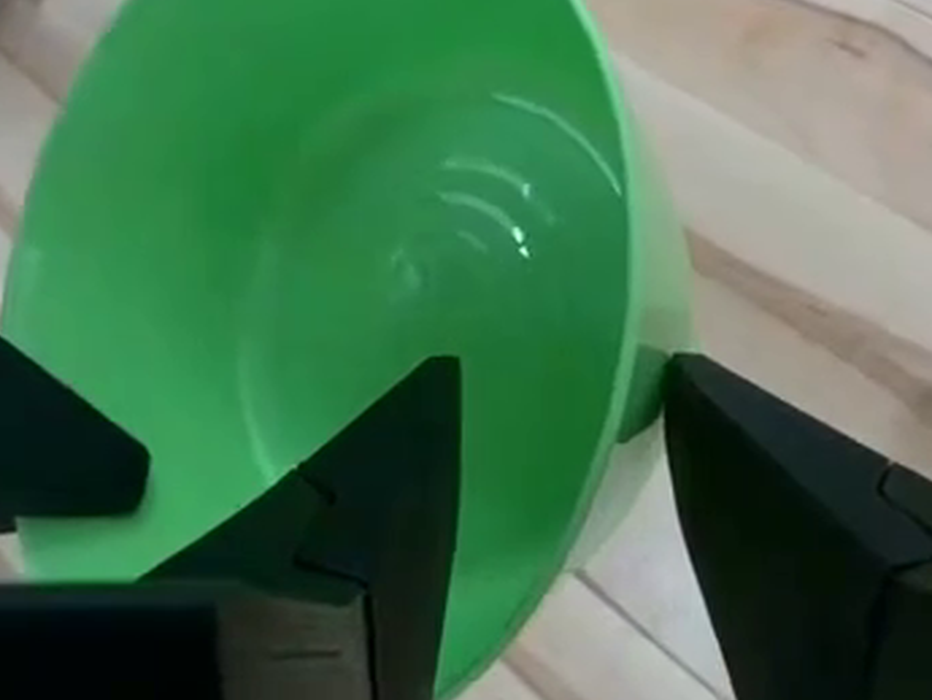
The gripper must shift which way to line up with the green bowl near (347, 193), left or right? Left
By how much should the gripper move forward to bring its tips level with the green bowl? 2.7 inches
